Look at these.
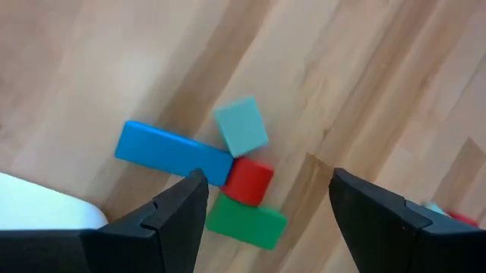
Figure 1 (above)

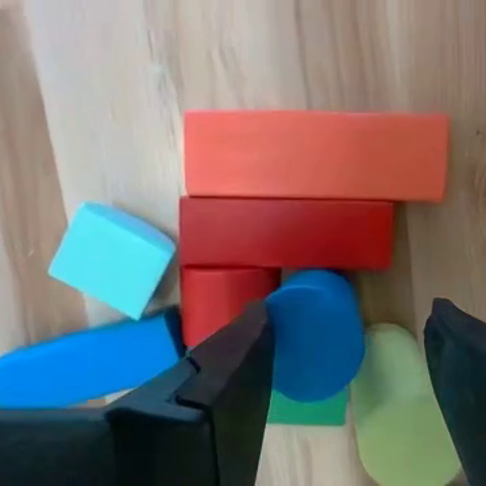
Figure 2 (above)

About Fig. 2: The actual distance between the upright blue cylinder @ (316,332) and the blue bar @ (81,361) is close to 10 centimetres.
